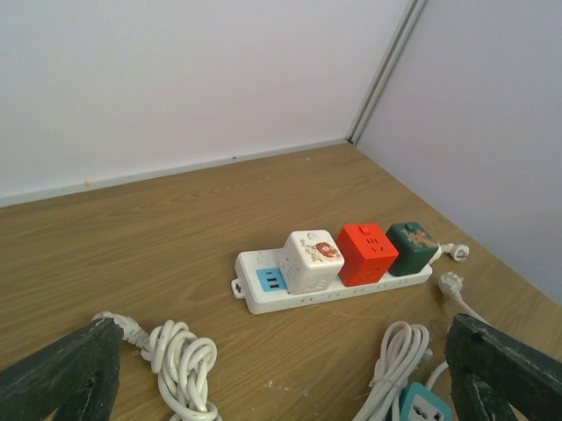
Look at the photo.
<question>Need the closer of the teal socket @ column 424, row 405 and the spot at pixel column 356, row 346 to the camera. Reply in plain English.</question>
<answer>The teal socket @ column 424, row 405, I think.</answer>
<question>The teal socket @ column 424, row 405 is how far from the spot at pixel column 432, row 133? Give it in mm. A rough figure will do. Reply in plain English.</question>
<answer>They're about 592 mm apart.</answer>
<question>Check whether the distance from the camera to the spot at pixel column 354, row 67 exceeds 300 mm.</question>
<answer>Yes</answer>
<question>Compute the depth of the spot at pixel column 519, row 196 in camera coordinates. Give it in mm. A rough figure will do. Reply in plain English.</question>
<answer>Roughly 671 mm.</answer>
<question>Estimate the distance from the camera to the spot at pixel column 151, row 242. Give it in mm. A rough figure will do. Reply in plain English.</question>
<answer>I'd say 454 mm.</answer>
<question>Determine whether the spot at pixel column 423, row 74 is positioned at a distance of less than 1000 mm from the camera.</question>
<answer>Yes</answer>
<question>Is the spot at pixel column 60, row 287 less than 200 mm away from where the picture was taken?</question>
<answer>No</answer>
